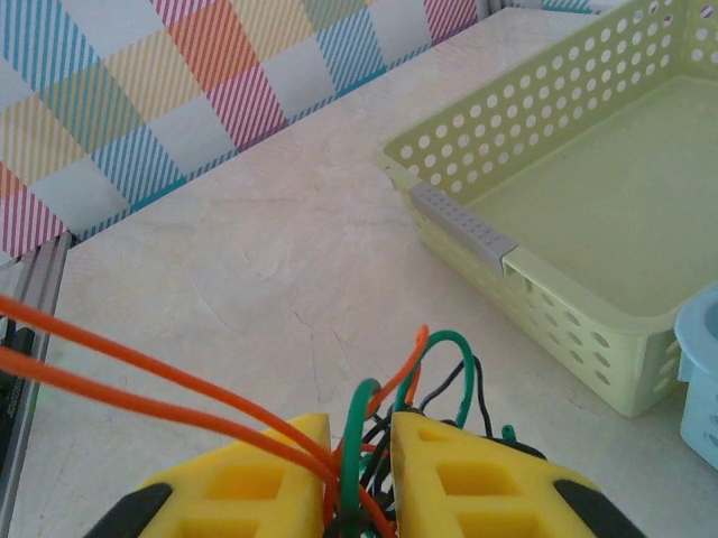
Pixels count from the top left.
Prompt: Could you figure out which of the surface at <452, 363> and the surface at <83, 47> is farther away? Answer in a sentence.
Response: Of the surface at <452, 363> and the surface at <83, 47>, the one with the larger depth is the surface at <83, 47>.

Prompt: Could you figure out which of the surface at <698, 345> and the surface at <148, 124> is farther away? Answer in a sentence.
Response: Of the surface at <698, 345> and the surface at <148, 124>, the one with the larger depth is the surface at <148, 124>.

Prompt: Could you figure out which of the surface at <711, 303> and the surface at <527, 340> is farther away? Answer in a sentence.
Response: Of the surface at <711, 303> and the surface at <527, 340>, the one with the larger depth is the surface at <527, 340>.

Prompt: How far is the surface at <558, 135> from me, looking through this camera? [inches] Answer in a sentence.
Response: The z-distance from the camera to the surface at <558, 135> is 13.8 in.

